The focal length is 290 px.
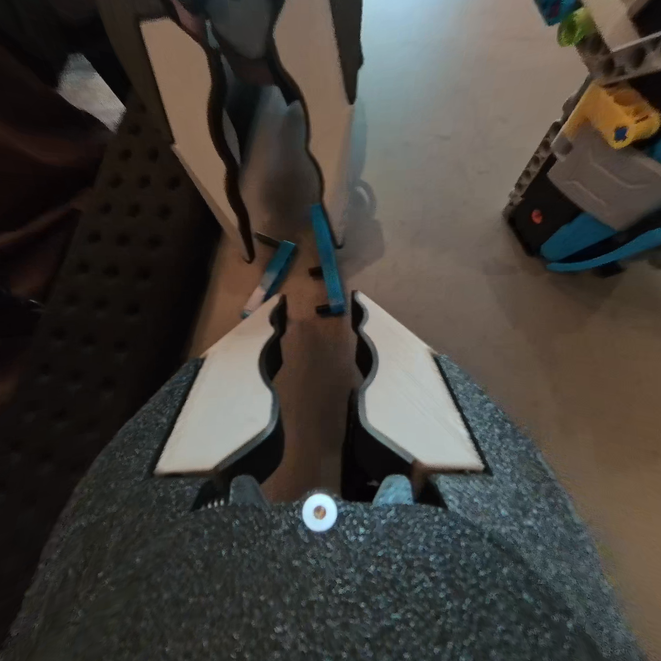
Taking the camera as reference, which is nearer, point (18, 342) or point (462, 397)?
point (462, 397)

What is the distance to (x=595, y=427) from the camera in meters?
0.135

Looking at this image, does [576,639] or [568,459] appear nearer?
[576,639]

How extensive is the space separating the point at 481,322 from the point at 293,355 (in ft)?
0.336

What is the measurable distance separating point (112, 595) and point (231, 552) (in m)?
0.017

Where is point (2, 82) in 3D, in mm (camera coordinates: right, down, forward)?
(-256, -193, 218)

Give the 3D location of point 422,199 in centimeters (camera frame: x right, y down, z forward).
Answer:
(5.5, -7.9, 17.6)

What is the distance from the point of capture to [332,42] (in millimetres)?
115

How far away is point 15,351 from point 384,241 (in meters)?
0.276

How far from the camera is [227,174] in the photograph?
0.461ft

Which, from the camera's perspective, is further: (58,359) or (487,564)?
(58,359)

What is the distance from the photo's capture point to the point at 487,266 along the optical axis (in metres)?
0.161

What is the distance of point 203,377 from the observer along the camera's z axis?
0.085m

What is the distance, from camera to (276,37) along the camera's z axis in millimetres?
113

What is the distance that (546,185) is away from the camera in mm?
130

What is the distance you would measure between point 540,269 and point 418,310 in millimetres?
65

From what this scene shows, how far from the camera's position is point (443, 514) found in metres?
0.052

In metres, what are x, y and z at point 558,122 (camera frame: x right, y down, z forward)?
(0.087, -0.080, 0.113)

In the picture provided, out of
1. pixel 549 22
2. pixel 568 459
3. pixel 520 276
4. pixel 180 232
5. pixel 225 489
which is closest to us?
pixel 225 489

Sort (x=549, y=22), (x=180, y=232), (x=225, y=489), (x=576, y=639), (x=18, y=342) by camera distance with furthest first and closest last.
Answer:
(x=18, y=342) > (x=180, y=232) > (x=549, y=22) > (x=225, y=489) > (x=576, y=639)

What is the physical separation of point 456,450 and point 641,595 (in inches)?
5.16

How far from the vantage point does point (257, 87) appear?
0.703ft

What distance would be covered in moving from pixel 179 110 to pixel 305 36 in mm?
60
